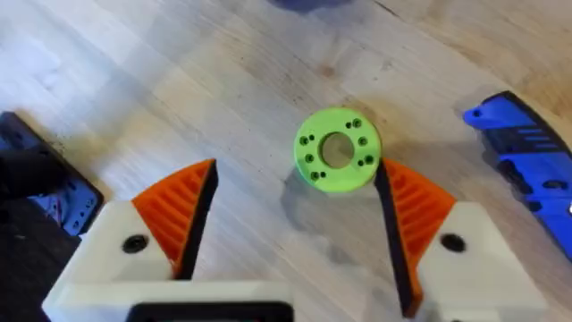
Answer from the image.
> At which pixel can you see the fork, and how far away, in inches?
I can't see the fork here.
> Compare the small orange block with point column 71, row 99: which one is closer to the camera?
I don't see a small orange block.
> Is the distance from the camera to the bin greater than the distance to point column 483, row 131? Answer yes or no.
I can't see the bin here.
